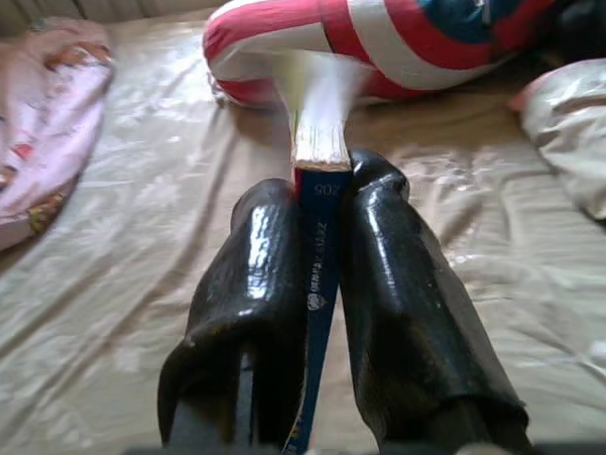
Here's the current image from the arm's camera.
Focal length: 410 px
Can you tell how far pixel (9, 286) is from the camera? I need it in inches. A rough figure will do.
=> 22
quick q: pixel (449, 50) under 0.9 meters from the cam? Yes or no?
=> Yes.
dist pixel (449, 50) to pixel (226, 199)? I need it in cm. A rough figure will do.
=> 44
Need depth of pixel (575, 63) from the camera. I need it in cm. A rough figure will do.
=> 65
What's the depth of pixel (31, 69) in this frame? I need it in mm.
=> 989
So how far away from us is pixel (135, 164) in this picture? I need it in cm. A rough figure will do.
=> 74
